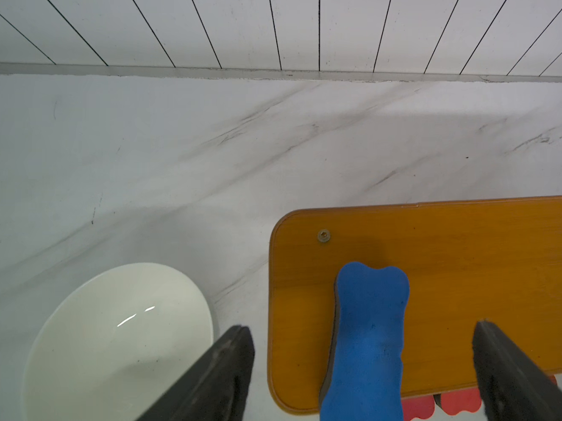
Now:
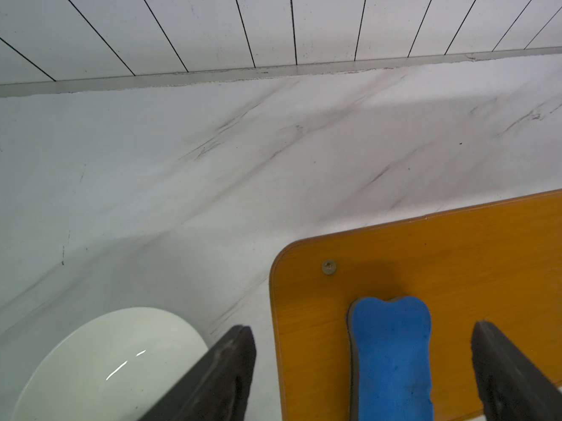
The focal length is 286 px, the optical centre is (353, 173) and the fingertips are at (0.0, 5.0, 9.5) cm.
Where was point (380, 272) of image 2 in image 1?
[370, 247]
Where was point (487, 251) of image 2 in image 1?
[472, 243]
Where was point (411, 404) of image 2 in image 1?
[382, 359]
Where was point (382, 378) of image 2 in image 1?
[359, 333]
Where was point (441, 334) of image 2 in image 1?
[422, 310]
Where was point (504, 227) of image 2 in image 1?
[492, 222]
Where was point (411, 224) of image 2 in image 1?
[403, 209]
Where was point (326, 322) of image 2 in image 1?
[316, 284]
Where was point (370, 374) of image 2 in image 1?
[348, 327]
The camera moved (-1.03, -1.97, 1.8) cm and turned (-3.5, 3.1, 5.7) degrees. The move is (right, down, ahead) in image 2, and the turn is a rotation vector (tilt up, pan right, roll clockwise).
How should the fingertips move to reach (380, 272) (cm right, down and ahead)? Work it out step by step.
In image 1: (370, 247)
Lens distortion: small
With the camera's turn undone = (370, 247) rotated by (3.5, -3.1, -5.7) degrees = (361, 227)
Parallax in y = 227 - 272 = -45 px
Pixels from centre = 227 - 173 = 54 px
Depth = (focal length * move down - pixels from centre * move ahead) / parallax = (286 * (-1.97) - 54 * 1.8) / (-45) = (-563.42 - 97.2) / (-45) = -660.62 / (-45) = 14.7 cm
Right of the camera ~ 1.4 cm
Down from the camera ~ 4.8 cm
From the fingertips = (right, down, depth) - fingertips = (1.4, 4.8, 14.7) - (0.0, 5.0, 9.5) = (1.4, -0.2, 5.2) cm
Is that point where the fingertips would close? no
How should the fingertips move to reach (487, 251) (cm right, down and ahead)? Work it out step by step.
In image 1: (472, 243)
Lens distortion: small
With the camera's turn undone = (472, 243) rotated by (3.5, -3.1, -5.7) degrees = (458, 213)
Parallax in y = 213 - 251 = -38 px
Pixels from centre = 213 - 173 = 40 px
Depth = (focal length * move down - pixels from centre * move ahead) / parallax = (286 * (-1.97) - 40 * 1.8) / (-38) = (-563.42 - 72) / (-38) = -635.42 / (-38) = 16.7 cm
Right of the camera ~ 7.8 cm
Down from the camera ~ 4.3 cm
From the fingertips = (right, down, depth) - fingertips = (7.8, 4.3, 16.7) - (0.0, 5.0, 9.5) = (7.8, -0.7, 7.2) cm
Is that point where the fingertips would close? no
